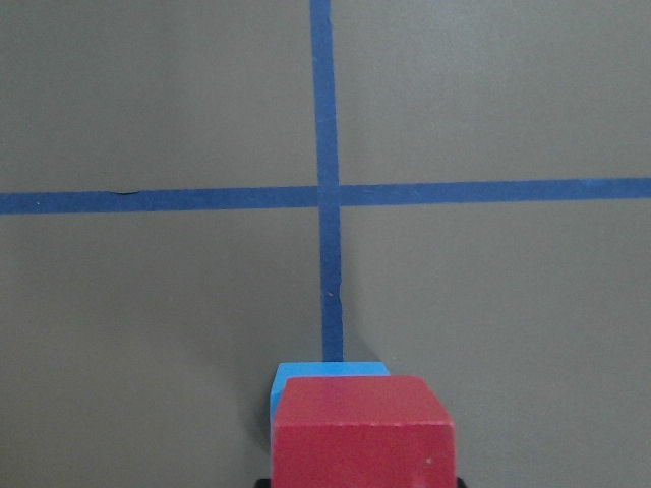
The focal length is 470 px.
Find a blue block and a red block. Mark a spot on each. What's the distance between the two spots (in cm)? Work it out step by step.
Blue block: at (329, 368), depth ≈ 21.7 cm
Red block: at (362, 431), depth ≈ 13.6 cm
Gap across the image ≈ 0.9 cm
Depth gap = 21.7 − 13.6 = 8.1 cm
Total distance = √(gap across the image² + depth gap²) = √(0.9² + 8.1²) = 8.1 cm
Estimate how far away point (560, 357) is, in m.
0.227
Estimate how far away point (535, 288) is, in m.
0.227
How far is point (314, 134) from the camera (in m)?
0.225
